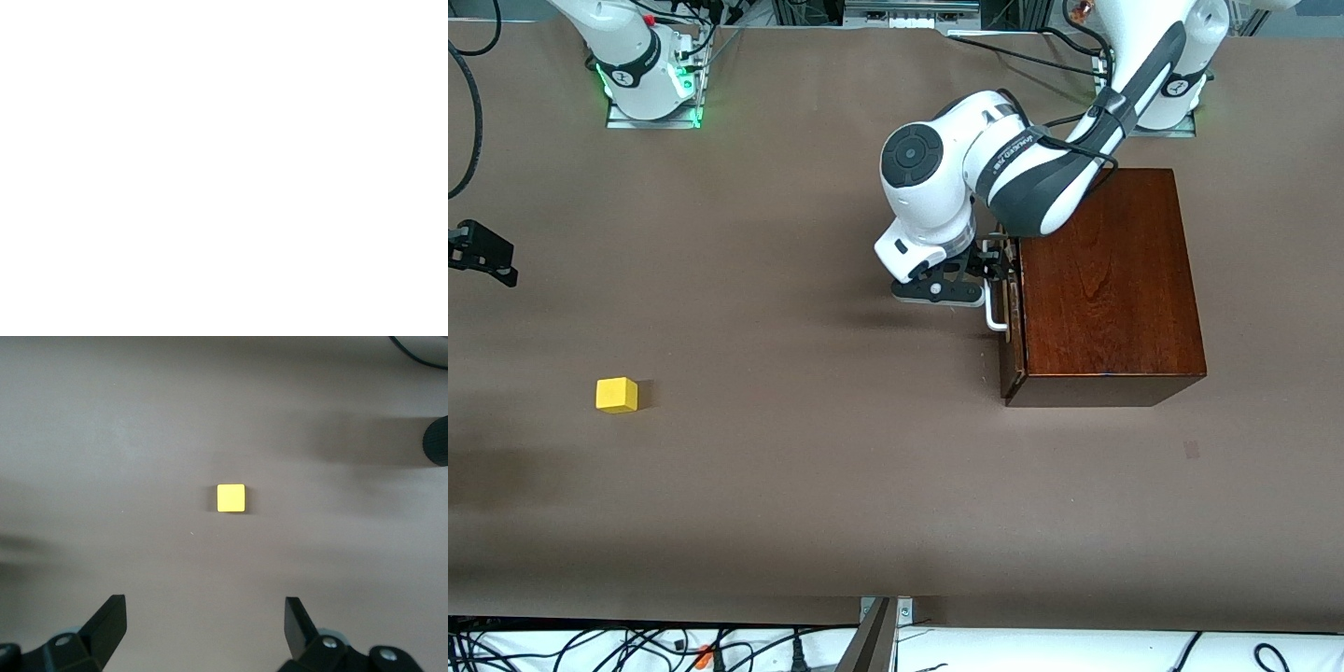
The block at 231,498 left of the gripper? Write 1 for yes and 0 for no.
0
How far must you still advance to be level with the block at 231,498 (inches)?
roughly 13.4 inches
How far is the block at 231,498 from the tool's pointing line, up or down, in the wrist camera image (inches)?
up by 1.3 inches
